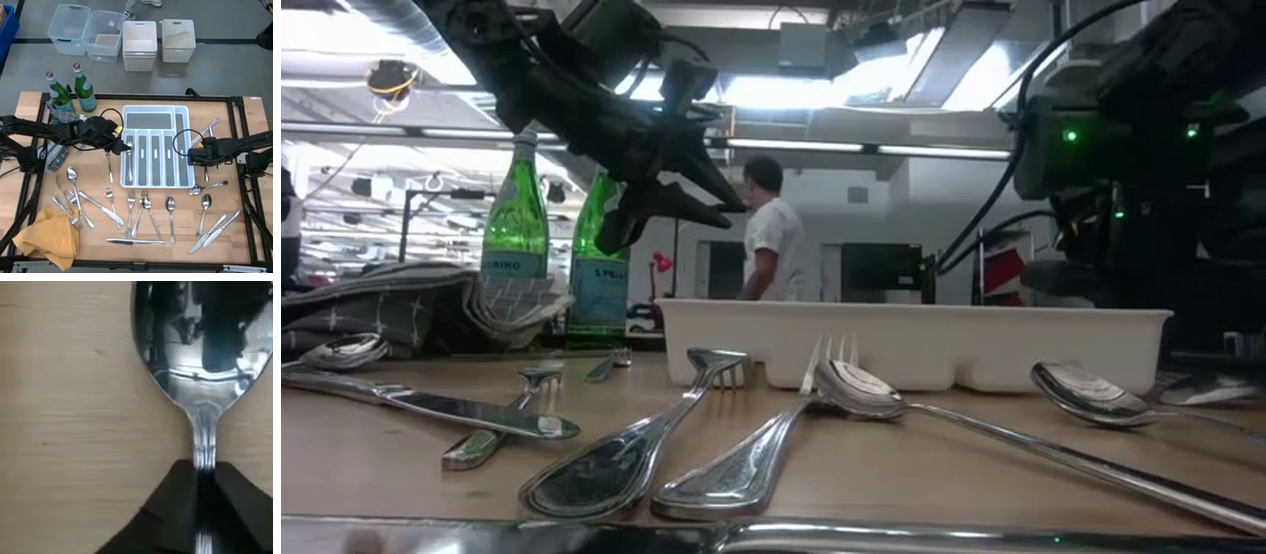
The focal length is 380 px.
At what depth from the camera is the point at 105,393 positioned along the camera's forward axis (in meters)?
0.104

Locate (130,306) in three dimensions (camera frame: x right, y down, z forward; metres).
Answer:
(-0.001, -0.028, 0.099)

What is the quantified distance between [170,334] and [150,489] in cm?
4.2

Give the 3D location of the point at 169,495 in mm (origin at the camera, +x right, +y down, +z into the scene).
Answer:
(7, 16, 79)

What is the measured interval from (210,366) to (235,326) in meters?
0.012

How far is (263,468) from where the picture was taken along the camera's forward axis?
10.4cm

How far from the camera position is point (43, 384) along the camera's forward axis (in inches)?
4.11

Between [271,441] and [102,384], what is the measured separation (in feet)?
0.159

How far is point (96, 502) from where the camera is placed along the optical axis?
107 mm

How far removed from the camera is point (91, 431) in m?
0.105

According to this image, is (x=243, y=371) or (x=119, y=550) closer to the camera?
(x=119, y=550)

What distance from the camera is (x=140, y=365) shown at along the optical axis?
103 millimetres

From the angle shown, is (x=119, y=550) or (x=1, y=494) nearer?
(x=119, y=550)

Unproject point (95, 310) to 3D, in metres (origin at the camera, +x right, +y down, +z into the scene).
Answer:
(-0.011, -0.028, 0.102)

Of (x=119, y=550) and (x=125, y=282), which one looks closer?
(x=119, y=550)

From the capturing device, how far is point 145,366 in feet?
0.312

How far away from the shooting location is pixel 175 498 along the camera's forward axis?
3.05 inches

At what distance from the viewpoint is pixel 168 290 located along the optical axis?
0.307 ft

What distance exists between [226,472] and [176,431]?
0.019 meters

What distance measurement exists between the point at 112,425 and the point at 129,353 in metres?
0.020

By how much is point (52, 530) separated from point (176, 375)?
55 mm
